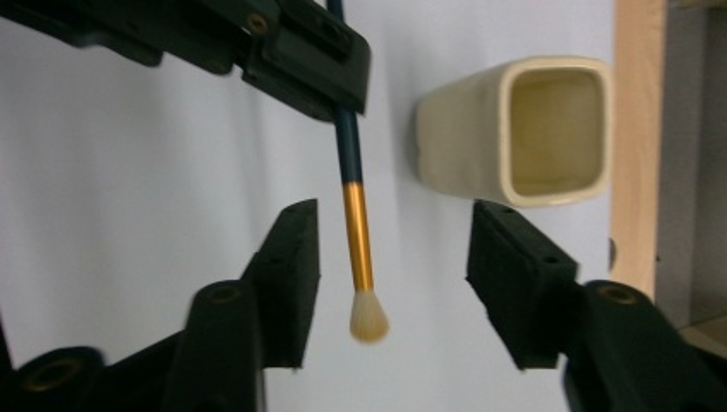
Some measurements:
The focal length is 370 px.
range the brush at <355, 191> to the cream square cup at <467, 129> (cm) = 12.3
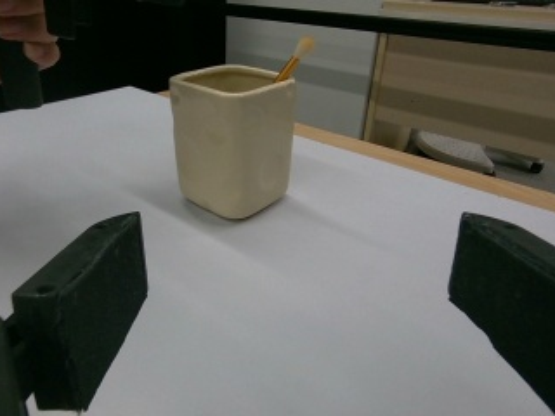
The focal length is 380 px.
range point <446, 106> to the cup at <233, 144> (cm) = 129.6
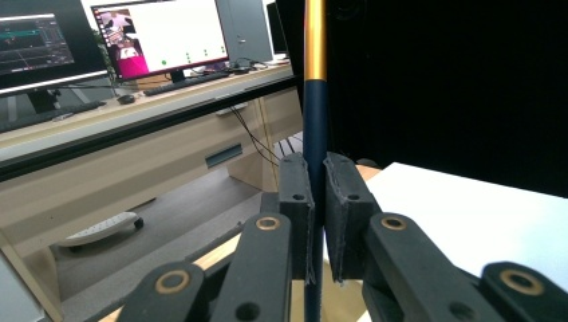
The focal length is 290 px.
range point <134, 224> to point <16, 282> (cm) = 68.3
